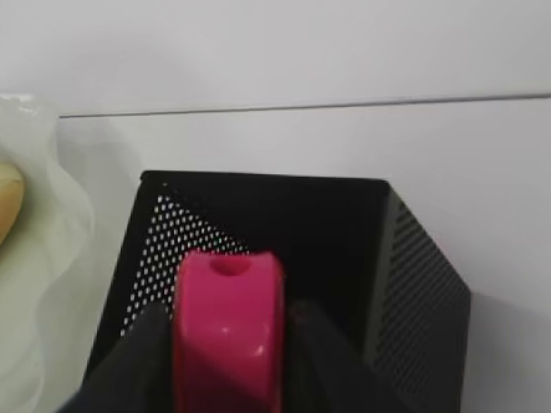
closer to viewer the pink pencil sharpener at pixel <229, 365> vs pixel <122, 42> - the pink pencil sharpener at pixel <229, 365>
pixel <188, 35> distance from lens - 33.7 centimeters
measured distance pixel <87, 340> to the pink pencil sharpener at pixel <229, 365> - 20.8 centimeters
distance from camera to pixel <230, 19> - 32.7 centimeters
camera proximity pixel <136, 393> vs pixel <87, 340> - pixel <136, 393>
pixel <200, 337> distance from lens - 10.4 centimeters
